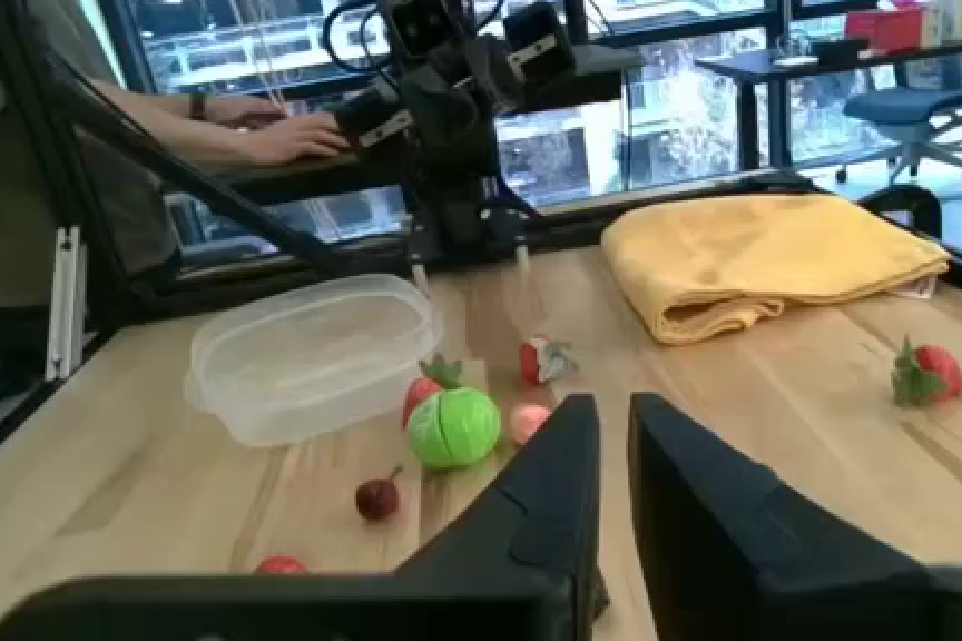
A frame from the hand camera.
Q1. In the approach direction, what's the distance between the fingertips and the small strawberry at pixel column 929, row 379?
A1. Around 26.8 cm.

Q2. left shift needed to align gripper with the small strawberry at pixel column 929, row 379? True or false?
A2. False.

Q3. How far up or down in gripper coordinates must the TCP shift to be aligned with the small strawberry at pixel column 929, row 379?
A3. 12.7 cm down.

